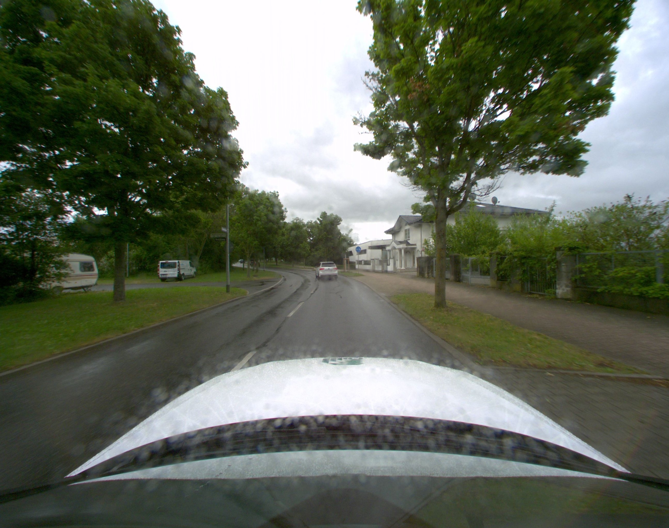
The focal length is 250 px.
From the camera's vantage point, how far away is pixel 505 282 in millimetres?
10641

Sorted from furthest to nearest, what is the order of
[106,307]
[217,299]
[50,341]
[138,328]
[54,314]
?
[217,299] → [106,307] → [54,314] → [138,328] → [50,341]

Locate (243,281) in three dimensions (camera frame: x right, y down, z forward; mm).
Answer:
(-8552, 1667, 22343)

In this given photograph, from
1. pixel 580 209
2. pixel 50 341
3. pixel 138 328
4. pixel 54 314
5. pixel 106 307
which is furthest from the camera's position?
pixel 580 209

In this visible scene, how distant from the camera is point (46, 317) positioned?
6596 millimetres

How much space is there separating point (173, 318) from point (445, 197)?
8.40 m

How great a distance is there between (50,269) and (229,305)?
8669mm

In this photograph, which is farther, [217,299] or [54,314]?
[217,299]

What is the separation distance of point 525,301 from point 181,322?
10.2 meters

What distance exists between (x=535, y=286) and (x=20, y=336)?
14.3 m

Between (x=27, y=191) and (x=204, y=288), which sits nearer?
(x=27, y=191)

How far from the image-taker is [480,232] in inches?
679

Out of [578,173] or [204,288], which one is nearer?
[578,173]

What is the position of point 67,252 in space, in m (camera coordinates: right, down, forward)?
(-12.24, -0.43, 11.29)

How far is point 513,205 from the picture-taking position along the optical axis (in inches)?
1198

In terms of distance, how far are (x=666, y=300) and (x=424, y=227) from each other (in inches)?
1027

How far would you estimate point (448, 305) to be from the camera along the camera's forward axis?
7354 mm

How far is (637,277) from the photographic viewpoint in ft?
20.3

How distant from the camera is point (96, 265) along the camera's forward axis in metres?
16.0

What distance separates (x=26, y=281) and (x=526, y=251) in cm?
2051

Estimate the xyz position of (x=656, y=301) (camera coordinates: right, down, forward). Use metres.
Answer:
(7.40, 0.89, 5.83)

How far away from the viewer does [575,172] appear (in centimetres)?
496

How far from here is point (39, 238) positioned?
10237 mm
